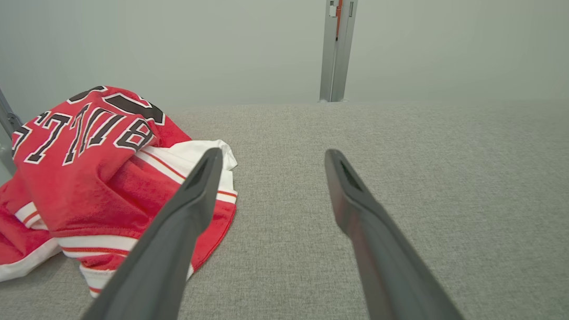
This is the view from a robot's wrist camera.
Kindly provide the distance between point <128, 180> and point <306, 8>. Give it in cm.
61.3 cm
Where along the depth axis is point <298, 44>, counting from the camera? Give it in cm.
67.3 cm
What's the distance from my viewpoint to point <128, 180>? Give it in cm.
19.3 cm
